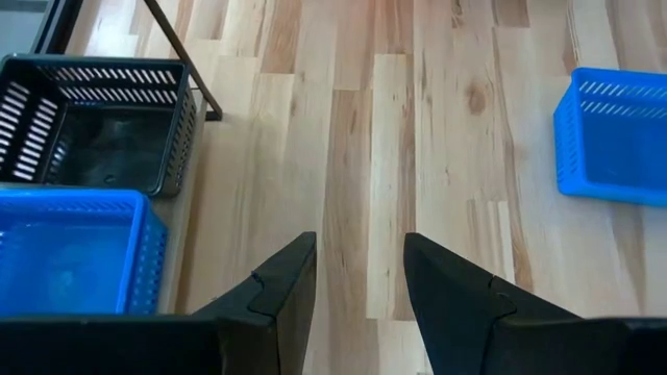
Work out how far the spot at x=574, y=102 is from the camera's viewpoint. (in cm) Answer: 29.4 cm, roughly.
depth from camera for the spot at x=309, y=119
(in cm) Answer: Maybe 36.0 cm.
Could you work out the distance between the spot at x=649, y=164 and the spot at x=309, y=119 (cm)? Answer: Close to 34.2 cm.
